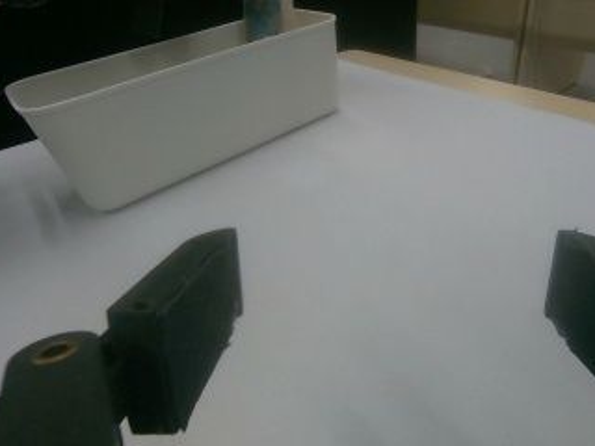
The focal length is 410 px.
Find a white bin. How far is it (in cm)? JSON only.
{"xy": [147, 114], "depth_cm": 31.4}
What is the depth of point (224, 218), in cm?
31.4
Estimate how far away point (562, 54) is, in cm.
191.1
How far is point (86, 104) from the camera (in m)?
0.285
